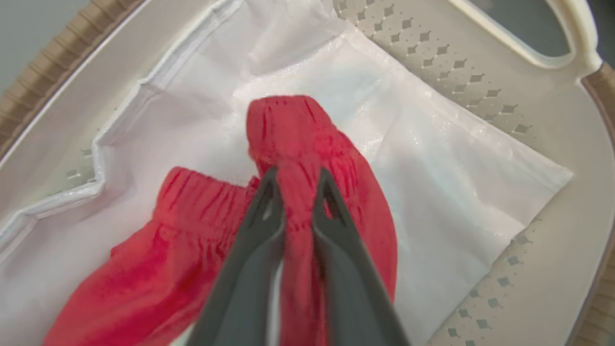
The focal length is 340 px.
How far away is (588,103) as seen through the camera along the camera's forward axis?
0.530 ft

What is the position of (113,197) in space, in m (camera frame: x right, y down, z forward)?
(-0.101, 0.013, 0.171)

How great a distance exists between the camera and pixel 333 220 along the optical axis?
0.089 meters

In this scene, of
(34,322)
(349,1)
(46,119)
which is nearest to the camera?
(46,119)

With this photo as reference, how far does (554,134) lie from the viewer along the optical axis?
182 millimetres

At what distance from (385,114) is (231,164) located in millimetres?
106

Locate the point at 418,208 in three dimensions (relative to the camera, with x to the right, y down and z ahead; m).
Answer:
(0.070, 0.022, 0.217)

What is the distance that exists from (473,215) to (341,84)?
115 mm

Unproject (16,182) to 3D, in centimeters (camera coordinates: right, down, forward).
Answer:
(-11.6, 0.4, 12.7)

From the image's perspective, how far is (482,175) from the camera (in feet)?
0.670

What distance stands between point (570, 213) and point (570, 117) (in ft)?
0.159

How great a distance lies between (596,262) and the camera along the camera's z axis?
0.156 m

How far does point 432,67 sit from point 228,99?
0.423ft

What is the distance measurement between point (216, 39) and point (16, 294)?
15.3 centimetres

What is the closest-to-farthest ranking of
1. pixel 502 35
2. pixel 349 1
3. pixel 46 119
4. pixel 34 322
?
pixel 46 119
pixel 34 322
pixel 502 35
pixel 349 1

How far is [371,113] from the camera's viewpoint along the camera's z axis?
22.5 cm

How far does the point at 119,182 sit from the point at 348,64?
0.520 feet

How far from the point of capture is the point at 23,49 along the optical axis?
0.832 feet

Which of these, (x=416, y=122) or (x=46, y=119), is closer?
(x=46, y=119)

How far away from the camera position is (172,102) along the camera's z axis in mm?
180

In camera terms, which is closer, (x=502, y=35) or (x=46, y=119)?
(x=46, y=119)

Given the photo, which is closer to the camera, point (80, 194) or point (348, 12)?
point (80, 194)

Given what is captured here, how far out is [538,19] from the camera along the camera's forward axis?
152 mm
